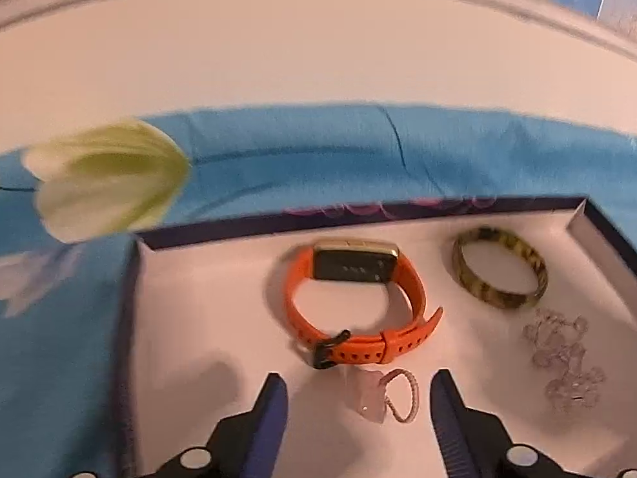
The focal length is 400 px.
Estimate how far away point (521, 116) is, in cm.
31.2
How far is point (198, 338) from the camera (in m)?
0.170
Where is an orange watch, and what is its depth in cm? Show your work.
Location: (366, 261)
Opposite edges: (322, 241), (390, 361)
Span in the image = sqrt((390 - 322)^2 + (361 - 241)^2) = 138 px
Real span: about 6.6 cm
Distance from the camera = focal length * real span / span in the image = 400 * 6.6 / 138 = 19.1 cm
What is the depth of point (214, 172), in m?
0.250
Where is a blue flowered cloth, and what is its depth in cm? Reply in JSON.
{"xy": [252, 159], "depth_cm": 25.3}
